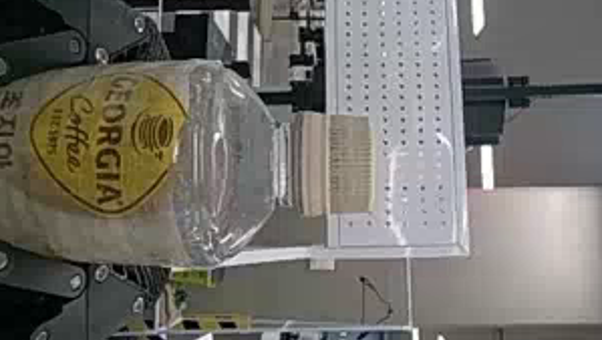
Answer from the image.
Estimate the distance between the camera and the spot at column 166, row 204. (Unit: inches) Roughly 4.0 inches
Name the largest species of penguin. The emperor penguin
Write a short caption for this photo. A gripper holds a Georgia Coffee bottle on its side in the frame.
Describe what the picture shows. A clear plastic bottle with a yellow Georgia Coffee label and a beige cap appears sideways between dark gripper fingers, with a white panel full of small holes behind it.
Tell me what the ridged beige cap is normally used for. Sealing the bottle
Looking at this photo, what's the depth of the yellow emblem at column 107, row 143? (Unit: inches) Roughly 4.0 inches
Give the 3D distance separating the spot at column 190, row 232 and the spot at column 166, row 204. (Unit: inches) Roughly 0.4 inches
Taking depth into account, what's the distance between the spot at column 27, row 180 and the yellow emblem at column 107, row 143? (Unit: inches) Roughly 0.9 inches
